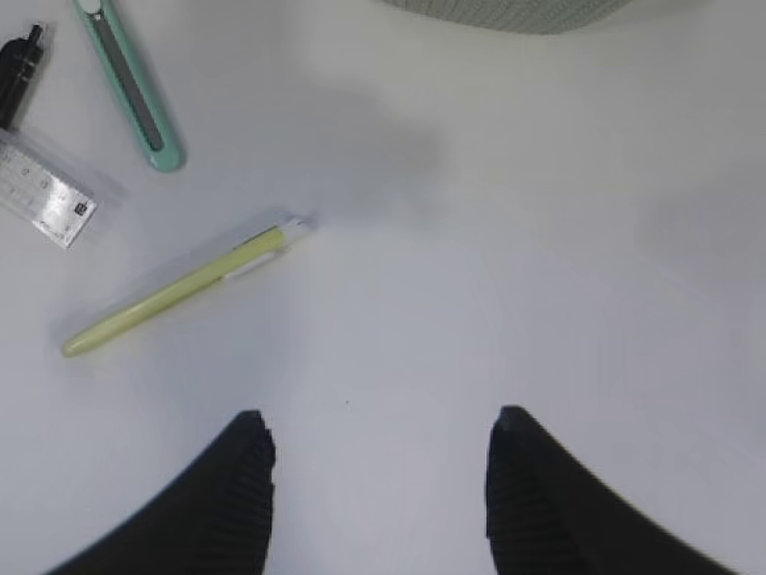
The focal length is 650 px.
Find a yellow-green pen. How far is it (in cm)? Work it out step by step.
Pixel: (255, 251)
Edge pixels: (65, 355), (308, 222)
Apparent size = sqrt((308 - 65)**2 + (355 - 222)**2) = 277 px
True size ~ 12.8 cm
Depth = focal length * true size / apparent size = 650 * 12.8 / 277 = 30.0 cm
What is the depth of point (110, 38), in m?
0.304
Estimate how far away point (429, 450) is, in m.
0.327
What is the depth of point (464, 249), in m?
0.326
